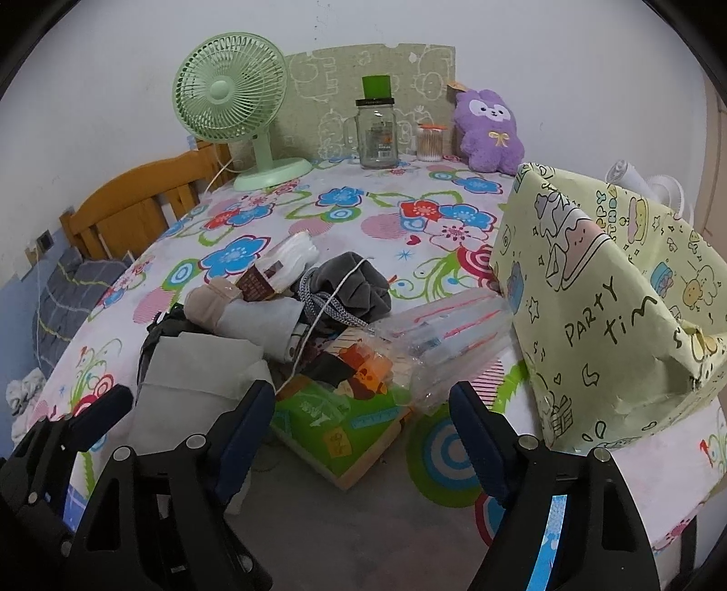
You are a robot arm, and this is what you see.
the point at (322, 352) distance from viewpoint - 0.143 meters
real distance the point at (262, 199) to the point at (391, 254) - 0.291 meters
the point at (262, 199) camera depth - 0.423 meters
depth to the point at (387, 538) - 0.093 meters
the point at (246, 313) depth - 0.159 meters
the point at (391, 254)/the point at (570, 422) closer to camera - the point at (570, 422)
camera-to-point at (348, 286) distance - 0.152 meters
